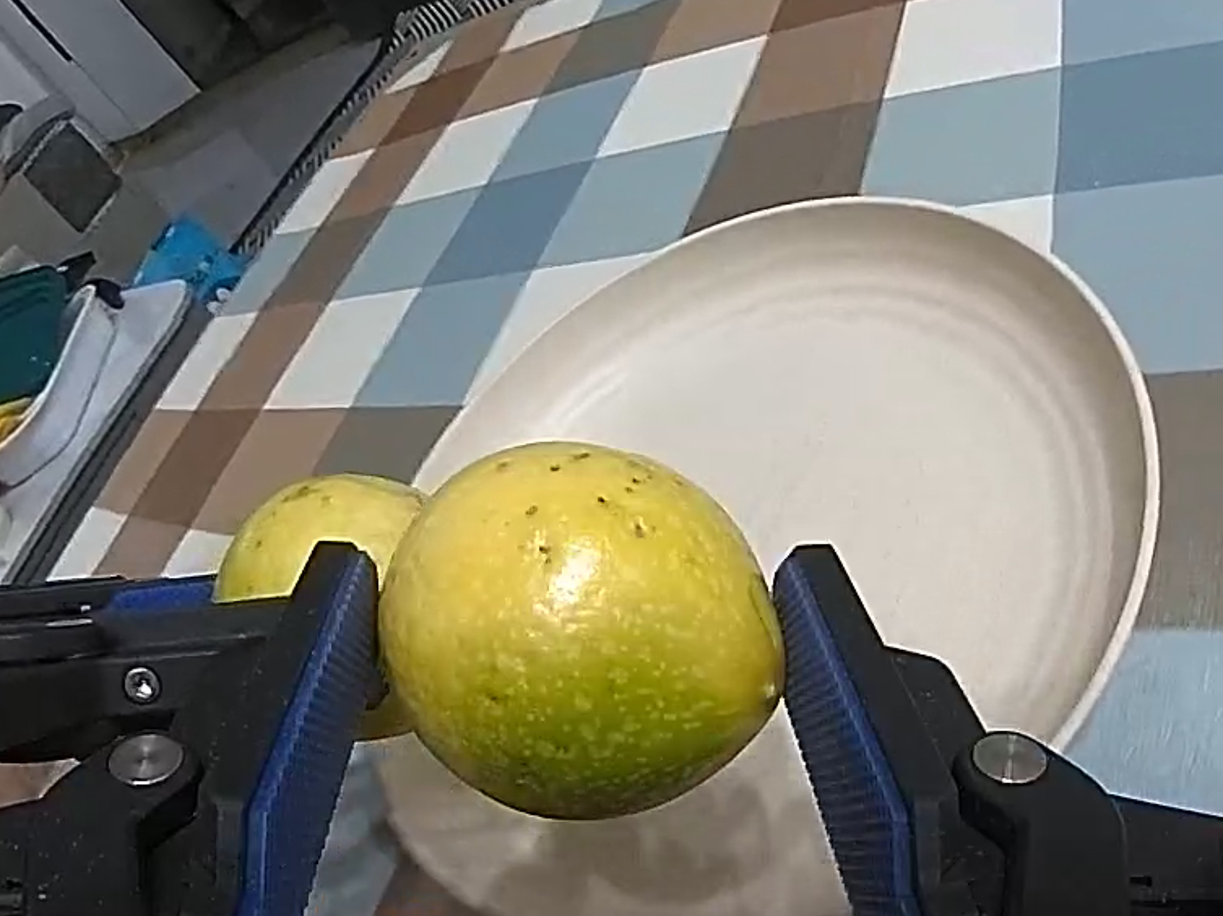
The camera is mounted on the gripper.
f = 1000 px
**The yellow-green fruit @ (575, 611) is the target. Which way does the plate @ (892, 384) have to move in the image to reach it, right or left?**
Left

**Is the width of the yellow-green fruit @ (575, 611) over 8.5 cm? Return a boolean.**
False

**which direction in depth does the plate @ (892, 384) travel to get to the yellow-green fruit @ (575, 611): farther from the camera or closer to it?**
Closer

**in the photo, does the plate @ (892, 384) have to go down or up to get to the yellow-green fruit @ (575, 611)?**
Down

